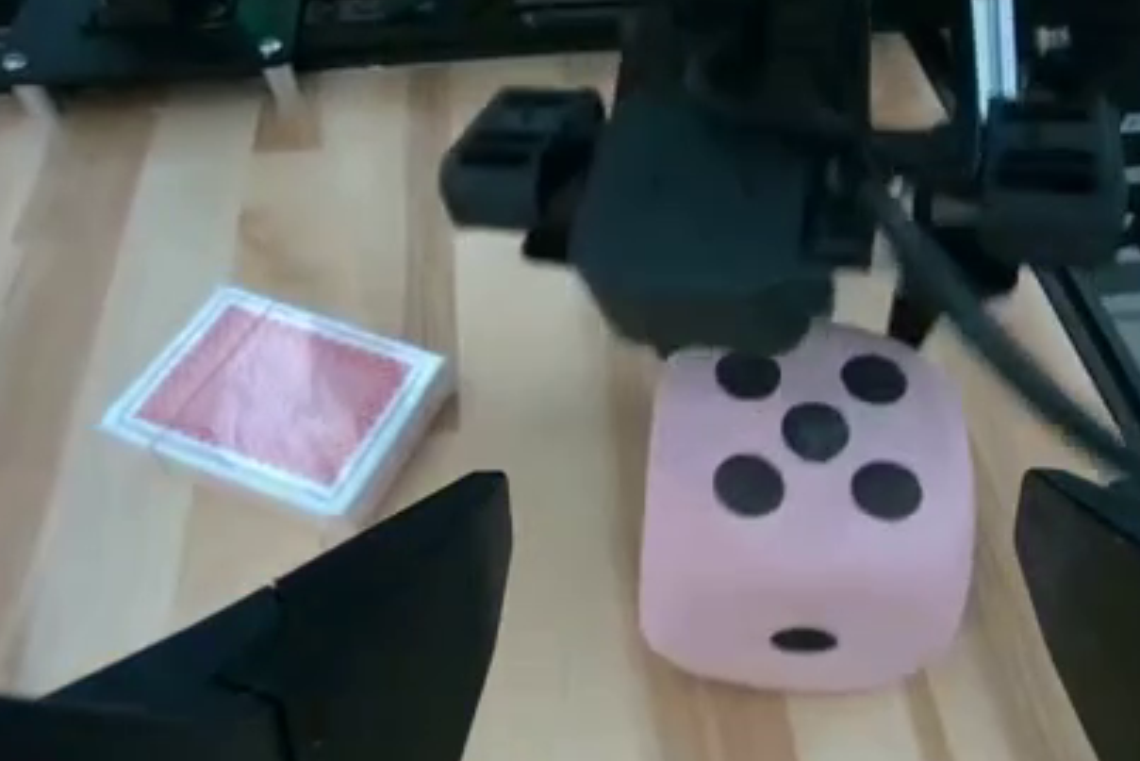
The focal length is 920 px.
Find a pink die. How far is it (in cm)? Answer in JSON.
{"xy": [810, 510], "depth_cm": 21.3}
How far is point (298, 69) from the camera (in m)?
0.429
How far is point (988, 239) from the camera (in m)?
0.218
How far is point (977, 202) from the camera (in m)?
0.219
